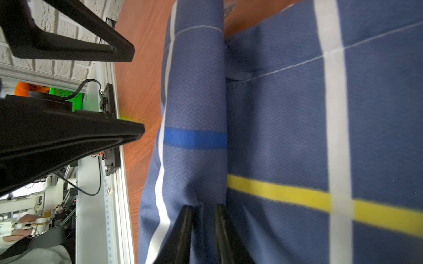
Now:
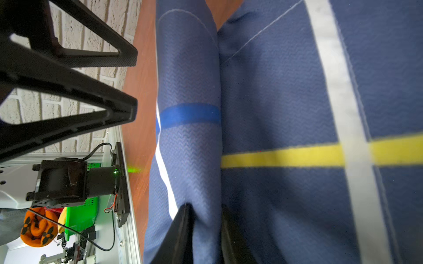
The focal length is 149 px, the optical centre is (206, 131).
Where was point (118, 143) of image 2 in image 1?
[110, 85]
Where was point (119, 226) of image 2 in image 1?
[107, 174]
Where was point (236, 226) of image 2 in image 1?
on the gripper
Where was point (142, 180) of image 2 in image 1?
[140, 145]
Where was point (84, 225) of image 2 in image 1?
hidden
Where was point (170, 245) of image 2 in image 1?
on the gripper
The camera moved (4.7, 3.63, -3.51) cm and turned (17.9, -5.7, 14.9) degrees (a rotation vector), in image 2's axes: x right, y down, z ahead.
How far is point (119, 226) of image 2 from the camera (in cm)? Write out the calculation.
Same point in image 1: (107, 174)
Lens distortion: small, but non-square pixels can throw off triangulation
Estimated depth ≈ 31.4 cm
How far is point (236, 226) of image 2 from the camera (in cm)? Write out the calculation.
Same point in image 1: it moves with the camera, so can't triangulate
Estimated depth ≈ 7.6 cm
